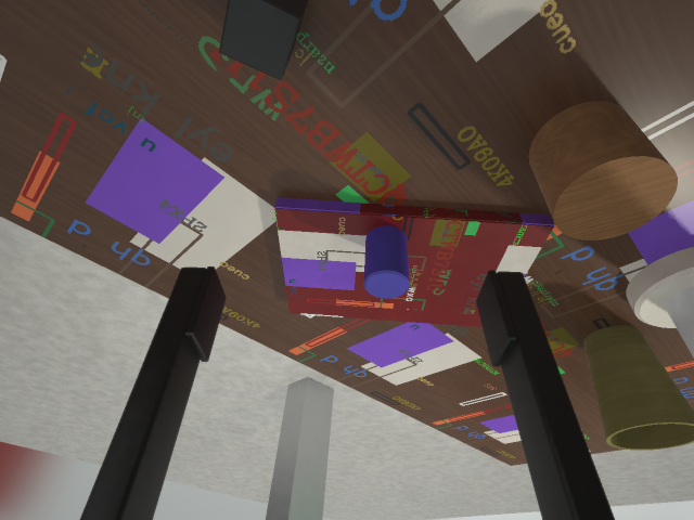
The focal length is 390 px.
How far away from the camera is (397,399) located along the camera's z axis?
54.4cm

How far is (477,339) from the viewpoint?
0.413 meters

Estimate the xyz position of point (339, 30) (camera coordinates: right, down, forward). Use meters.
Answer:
(-0.004, -0.117, 0.198)

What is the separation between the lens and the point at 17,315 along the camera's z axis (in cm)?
164.9

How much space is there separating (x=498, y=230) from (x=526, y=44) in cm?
12.1

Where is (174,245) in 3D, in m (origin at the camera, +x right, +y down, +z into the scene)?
(-0.147, -0.012, 0.330)

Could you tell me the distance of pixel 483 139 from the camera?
0.782 feet

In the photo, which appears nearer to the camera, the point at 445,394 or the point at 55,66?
the point at 55,66

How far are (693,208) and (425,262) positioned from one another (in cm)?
18.5

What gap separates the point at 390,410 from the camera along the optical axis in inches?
85.61

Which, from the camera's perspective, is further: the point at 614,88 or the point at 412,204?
the point at 412,204

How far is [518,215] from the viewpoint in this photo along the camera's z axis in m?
0.278

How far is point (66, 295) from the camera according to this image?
4.940ft

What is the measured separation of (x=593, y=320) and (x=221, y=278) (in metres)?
0.356

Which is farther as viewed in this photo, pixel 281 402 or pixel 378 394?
pixel 281 402

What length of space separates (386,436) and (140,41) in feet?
8.690

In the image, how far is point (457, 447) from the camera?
8.536 feet
